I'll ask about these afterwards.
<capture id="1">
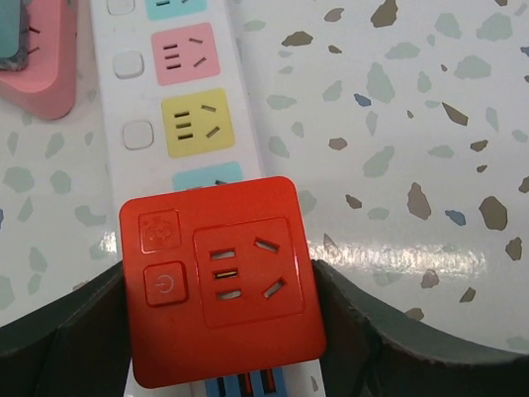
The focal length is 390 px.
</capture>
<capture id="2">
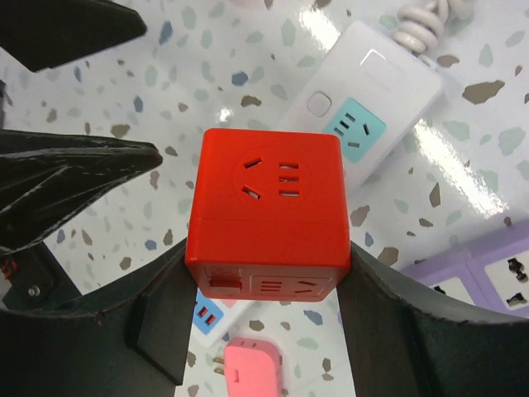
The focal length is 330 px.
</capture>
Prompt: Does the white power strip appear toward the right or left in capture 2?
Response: Right.

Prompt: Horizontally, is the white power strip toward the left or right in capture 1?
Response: Left.

